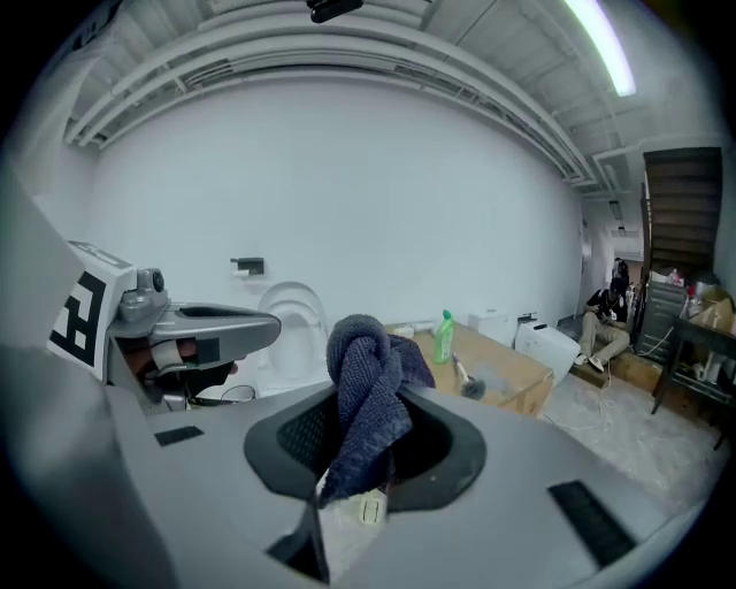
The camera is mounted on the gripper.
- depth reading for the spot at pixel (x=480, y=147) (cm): 106
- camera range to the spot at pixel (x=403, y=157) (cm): 96
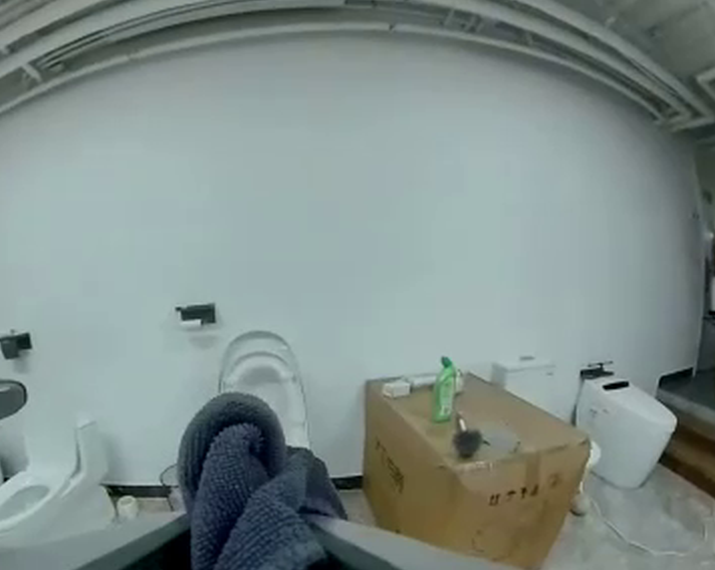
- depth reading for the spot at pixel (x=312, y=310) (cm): 140
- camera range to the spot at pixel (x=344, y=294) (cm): 144
